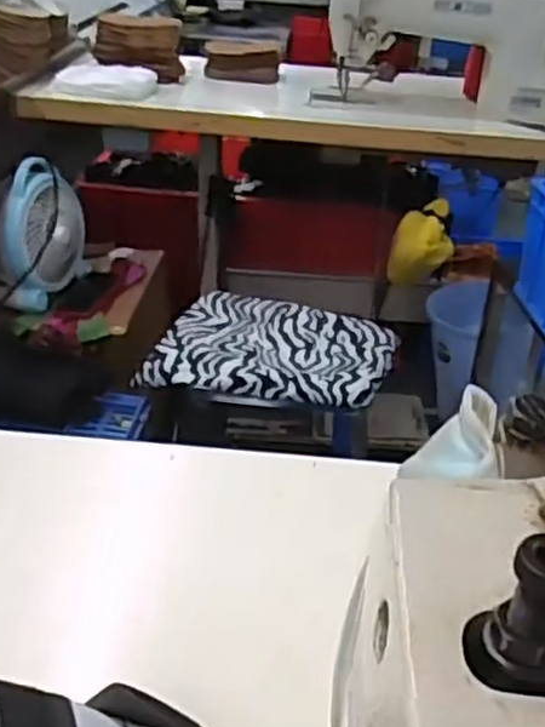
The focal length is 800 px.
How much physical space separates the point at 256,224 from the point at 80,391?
104.6 centimetres

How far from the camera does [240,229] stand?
2153 mm

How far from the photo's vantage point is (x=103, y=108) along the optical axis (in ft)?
4.90

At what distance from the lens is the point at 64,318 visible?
1524mm

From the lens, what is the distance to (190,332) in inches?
53.04

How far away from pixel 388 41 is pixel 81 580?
1420 mm

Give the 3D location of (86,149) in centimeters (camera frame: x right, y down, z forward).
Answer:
(-50.5, -58.1, 223.0)

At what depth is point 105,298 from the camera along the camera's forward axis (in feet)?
5.22

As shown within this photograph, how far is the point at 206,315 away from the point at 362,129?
0.48m

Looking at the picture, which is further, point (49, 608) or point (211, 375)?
point (211, 375)

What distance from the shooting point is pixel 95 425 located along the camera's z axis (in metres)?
1.21

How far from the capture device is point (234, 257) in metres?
2.16

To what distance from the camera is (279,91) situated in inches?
71.13

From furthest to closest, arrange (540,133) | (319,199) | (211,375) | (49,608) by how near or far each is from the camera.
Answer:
(319,199) > (540,133) > (211,375) > (49,608)

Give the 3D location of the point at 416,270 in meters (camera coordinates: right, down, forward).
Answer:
(0.284, -0.183, 1.583)

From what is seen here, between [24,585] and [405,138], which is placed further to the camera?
[405,138]

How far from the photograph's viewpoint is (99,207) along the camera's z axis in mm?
2095

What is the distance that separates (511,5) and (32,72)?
921mm

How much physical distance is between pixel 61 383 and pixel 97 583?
74.8 cm

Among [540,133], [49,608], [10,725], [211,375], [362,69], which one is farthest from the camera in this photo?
[362,69]

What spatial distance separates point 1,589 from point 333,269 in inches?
66.53

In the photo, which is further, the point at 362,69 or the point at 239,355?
the point at 362,69

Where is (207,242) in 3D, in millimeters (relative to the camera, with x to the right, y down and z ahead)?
(-152, -284, 1912)
